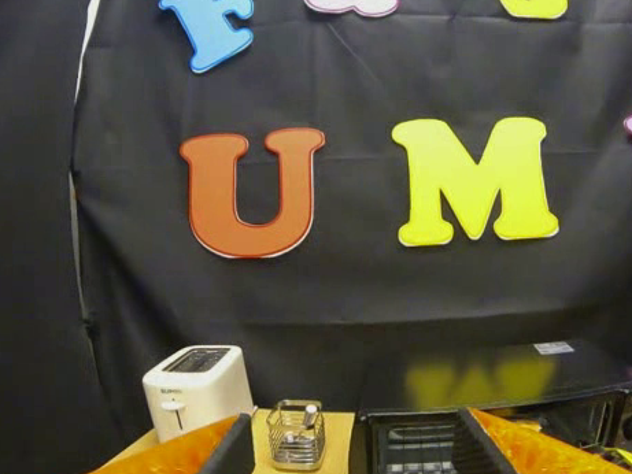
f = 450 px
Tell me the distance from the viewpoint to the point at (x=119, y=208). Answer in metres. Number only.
0.877

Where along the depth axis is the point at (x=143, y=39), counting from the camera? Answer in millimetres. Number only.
905

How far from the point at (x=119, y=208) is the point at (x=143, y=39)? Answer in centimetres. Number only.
47.3

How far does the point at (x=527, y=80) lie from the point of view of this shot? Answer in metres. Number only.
0.806

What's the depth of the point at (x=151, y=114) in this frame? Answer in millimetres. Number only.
894

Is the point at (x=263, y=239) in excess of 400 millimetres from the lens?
Yes.

